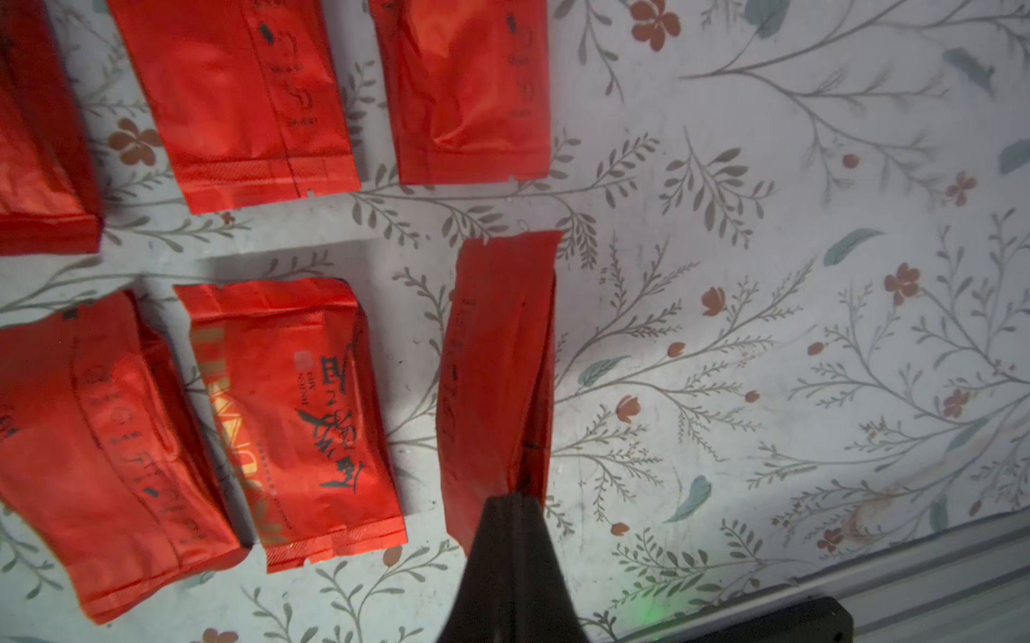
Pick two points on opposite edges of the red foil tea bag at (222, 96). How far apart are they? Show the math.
Physical span: about 5.4 cm
Endpoints: (153, 112), (334, 72)
Span in pixels = sqrt((334 - 153)^2 + (112 - 72)^2) = 185 px
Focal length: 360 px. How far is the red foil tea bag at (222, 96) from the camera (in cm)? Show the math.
Distance = focal length * physical span / span in pixels = 360 * 5.4 / 185 = 10.5 cm
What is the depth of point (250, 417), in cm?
12.1
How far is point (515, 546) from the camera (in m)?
0.07
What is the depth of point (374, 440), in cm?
12.9
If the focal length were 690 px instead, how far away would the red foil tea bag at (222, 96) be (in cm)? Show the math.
Distance = focal length * physical span / span in pixels = 690 * 5.4 / 185 = 20.1 cm
